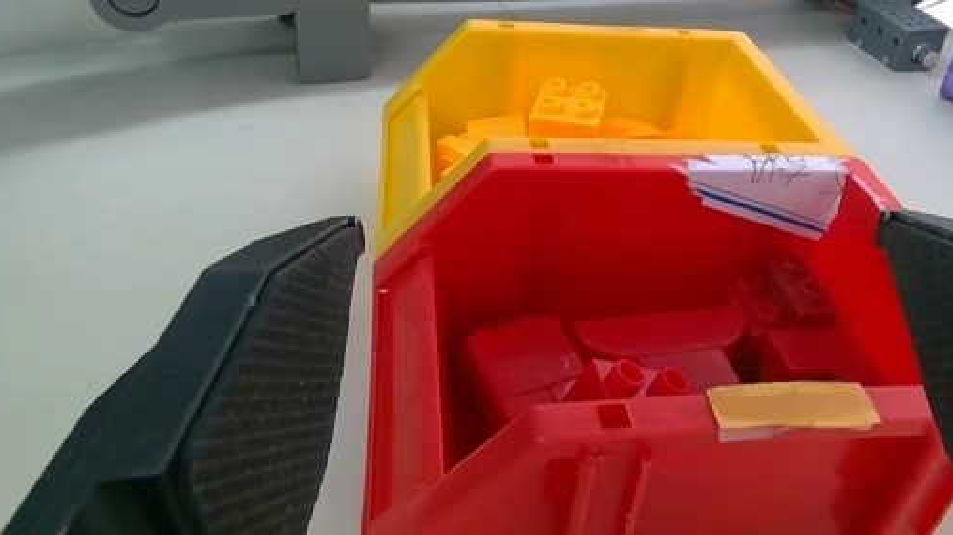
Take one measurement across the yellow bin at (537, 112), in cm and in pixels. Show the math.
True size ≈ 18.4 cm
Endpoints: (384, 144), (771, 65)
Size in pixels = √((771 − 384)² + (144 − 65)²) = 395 px
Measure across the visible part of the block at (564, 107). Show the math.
True size ≈ 3.3 cm
Endpoints: (533, 107), (604, 107)
Size in pixels = 604 − 533 = 71 px
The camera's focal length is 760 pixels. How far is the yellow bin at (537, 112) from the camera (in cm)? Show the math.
Distance from the camera = focal length × true size ÷ size in pixels = 760 × 18.4 ÷ 395 = 35.4 cm
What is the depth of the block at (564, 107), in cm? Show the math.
Distance from the camera = focal length × true size ÷ size in pixels = 760 × 3.3 ÷ 71 = 35.3 cm
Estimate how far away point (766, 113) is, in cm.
33.9
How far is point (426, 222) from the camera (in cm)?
25.5
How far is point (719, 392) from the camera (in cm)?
17.4
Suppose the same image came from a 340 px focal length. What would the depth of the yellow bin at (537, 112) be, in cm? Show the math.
Distance from the camera = focal length × true size ÷ size in pixels = 340 × 18.4 ÷ 395 = 15.8 cm
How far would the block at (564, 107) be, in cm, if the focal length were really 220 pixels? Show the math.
Distance from the camera = focal length × true size ÷ size in pixels = 220 × 3.3 ÷ 71 = 10.2 cm
